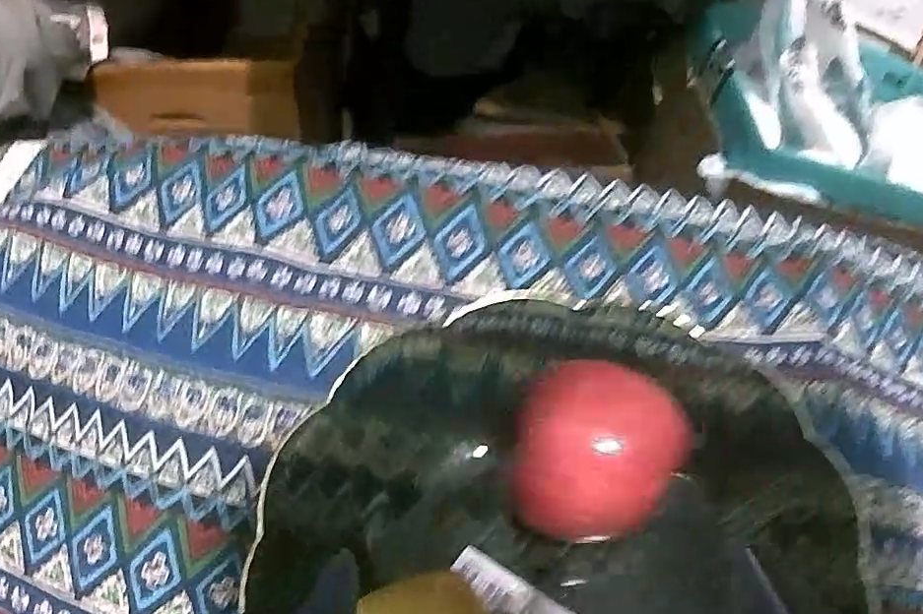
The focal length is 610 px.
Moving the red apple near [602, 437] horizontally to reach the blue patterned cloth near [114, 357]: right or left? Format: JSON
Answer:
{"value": "left"}
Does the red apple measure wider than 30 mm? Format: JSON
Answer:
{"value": true}
